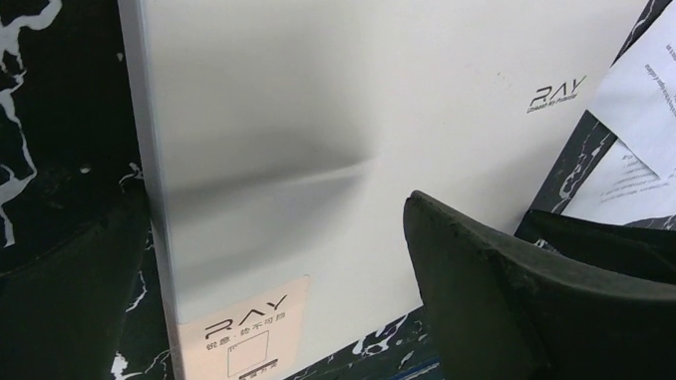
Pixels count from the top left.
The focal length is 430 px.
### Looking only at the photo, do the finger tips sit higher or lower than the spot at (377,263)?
Higher.

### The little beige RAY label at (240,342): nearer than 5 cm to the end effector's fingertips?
No.

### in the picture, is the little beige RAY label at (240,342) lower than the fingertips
Yes.

